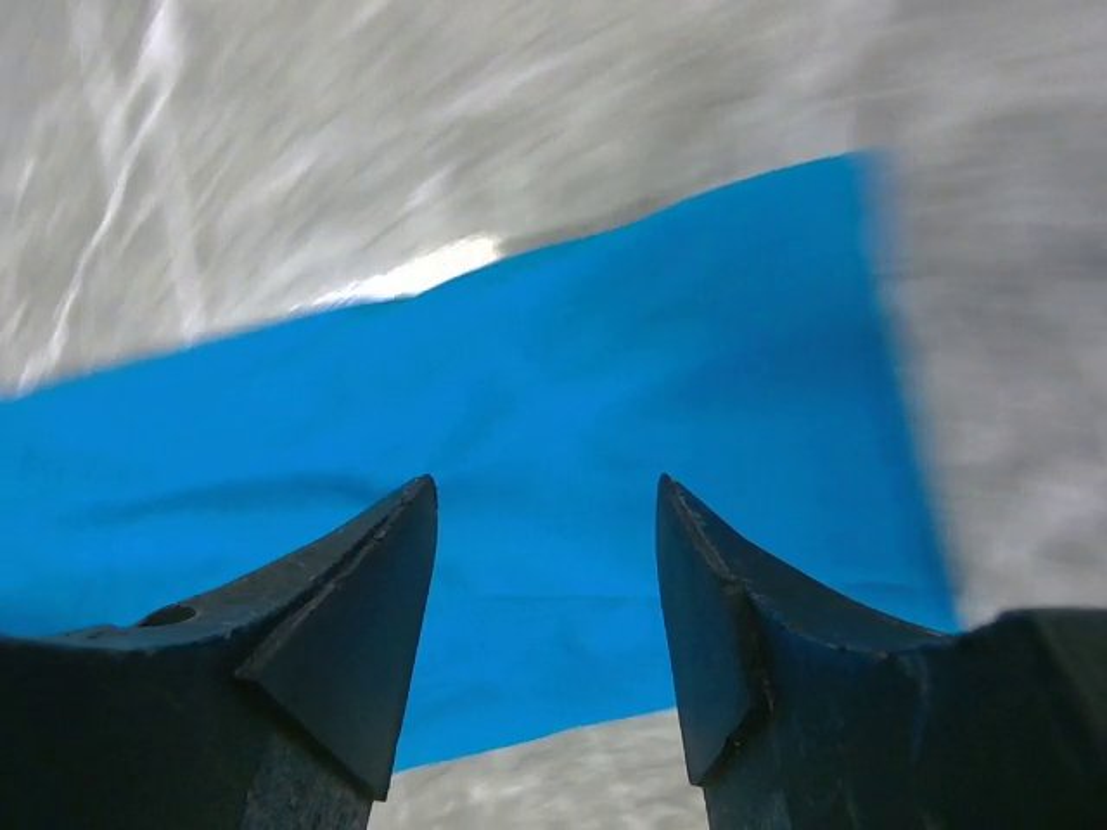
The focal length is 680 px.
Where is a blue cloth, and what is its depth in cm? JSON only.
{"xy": [701, 344], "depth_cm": 21.9}
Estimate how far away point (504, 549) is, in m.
0.248
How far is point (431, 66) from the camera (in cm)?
21.2
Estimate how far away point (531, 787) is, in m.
0.270
